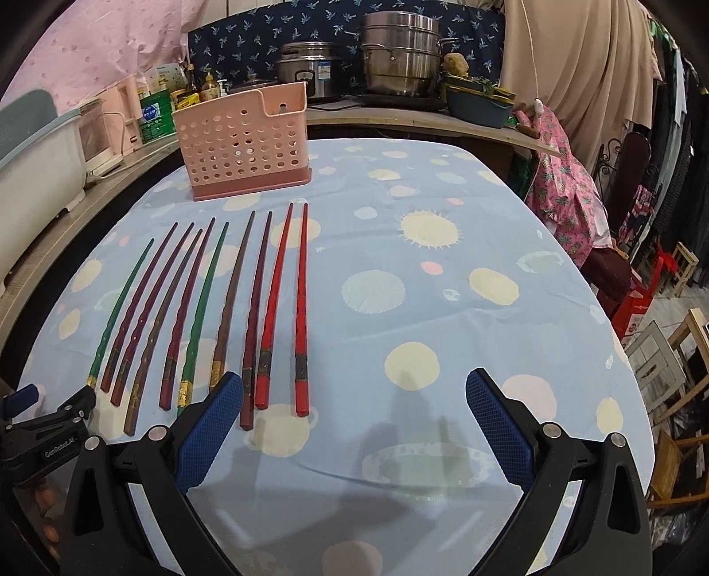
How far off is the spot at pixel <416, 393> from whoever took this picture? A rough figure will do. Reply in plain English.
Answer: About 16 cm.
How far off is the spot at pixel <253, 432> from whoever took this picture? A rough figure will do. Reply in plain English.
Answer: About 14 cm.
How far off is the spot at pixel <250, 195> from whoever took this picture? A rough figure will do. Reply in plain English.
Answer: About 34 cm.
